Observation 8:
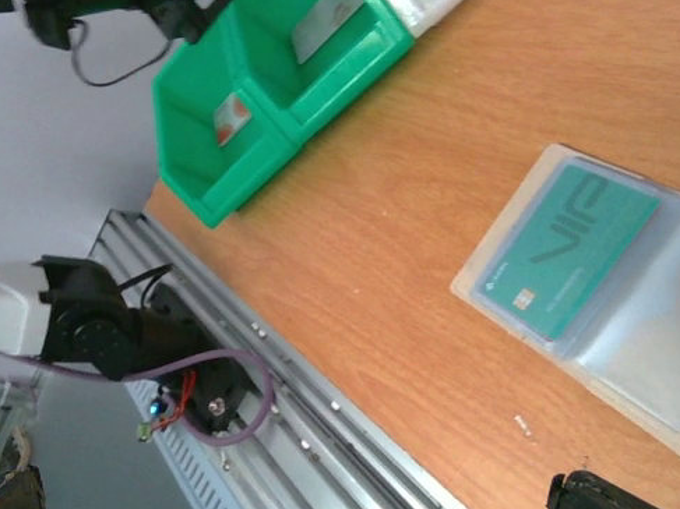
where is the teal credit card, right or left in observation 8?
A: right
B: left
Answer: A
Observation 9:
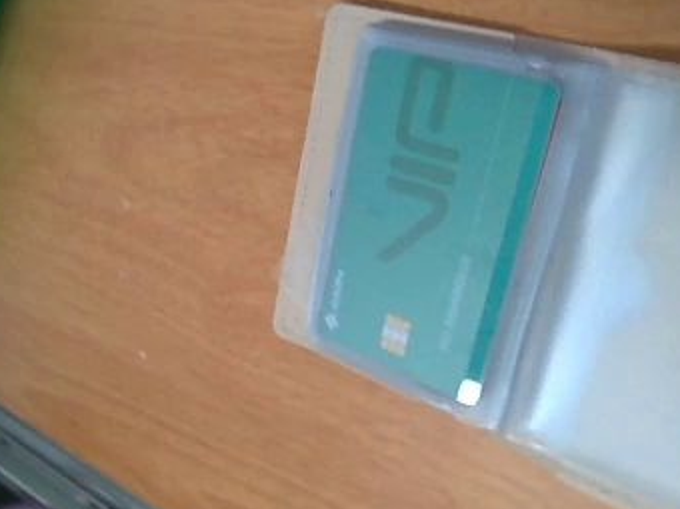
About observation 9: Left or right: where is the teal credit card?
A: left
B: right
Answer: B
